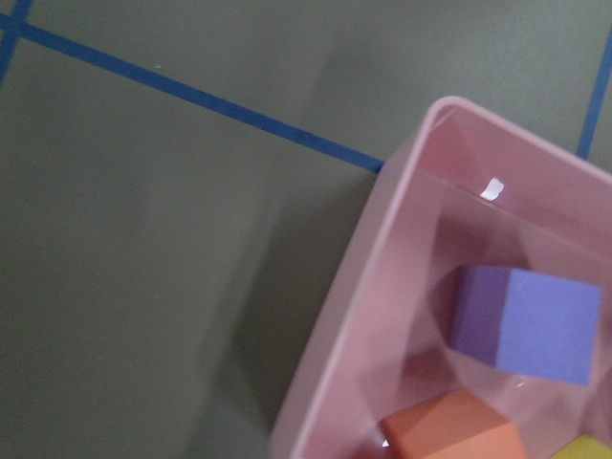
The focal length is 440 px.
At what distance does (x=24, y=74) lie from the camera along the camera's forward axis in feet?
0.958

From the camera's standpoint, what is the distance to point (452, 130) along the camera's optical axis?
0.238 meters

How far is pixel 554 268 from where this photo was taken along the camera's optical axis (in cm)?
32.7

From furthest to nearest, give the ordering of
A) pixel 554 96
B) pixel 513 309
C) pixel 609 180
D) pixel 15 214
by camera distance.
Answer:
pixel 554 96 → pixel 15 214 → pixel 513 309 → pixel 609 180

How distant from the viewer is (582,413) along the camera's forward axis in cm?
32.7

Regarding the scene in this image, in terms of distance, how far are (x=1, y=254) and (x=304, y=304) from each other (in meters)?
0.202

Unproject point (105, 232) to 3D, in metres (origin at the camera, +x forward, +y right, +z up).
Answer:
(0.296, -0.133, -0.001)

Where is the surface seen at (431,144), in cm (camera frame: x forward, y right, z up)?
(26.7, 7.6, 5.2)

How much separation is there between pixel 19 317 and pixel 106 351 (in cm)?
6.0

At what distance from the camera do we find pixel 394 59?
1.048 ft

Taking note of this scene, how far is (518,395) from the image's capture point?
1.059 feet

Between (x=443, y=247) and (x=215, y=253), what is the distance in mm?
161

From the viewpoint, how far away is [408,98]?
0.320 meters

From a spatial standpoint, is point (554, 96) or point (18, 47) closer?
point (18, 47)

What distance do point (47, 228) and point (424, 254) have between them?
0.257 metres

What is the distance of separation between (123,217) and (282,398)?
0.162m

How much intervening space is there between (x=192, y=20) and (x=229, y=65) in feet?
0.128

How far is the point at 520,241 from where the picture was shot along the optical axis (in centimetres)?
32.4

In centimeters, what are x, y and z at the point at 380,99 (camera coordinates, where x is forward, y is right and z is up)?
(31.7, 5.3, 9.4)

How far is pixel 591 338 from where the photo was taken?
255mm

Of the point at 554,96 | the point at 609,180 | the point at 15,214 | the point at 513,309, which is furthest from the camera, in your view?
the point at 554,96

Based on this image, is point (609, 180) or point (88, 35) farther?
point (88, 35)
